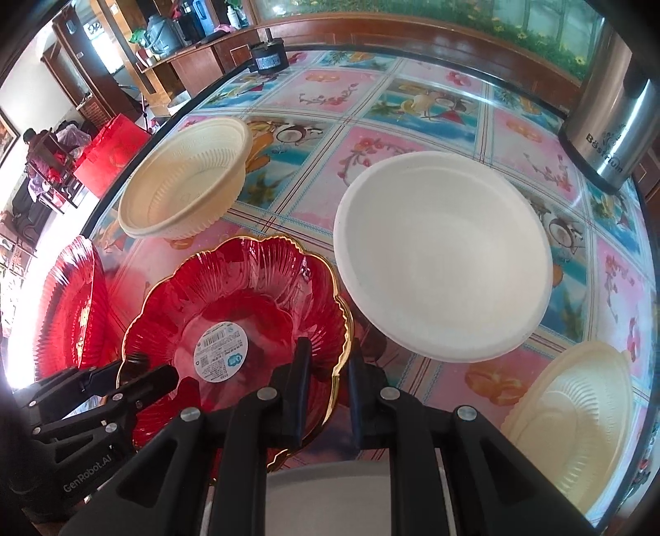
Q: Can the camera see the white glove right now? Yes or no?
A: no
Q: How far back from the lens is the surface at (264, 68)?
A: 31.3cm
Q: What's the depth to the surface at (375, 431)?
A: 6.6cm
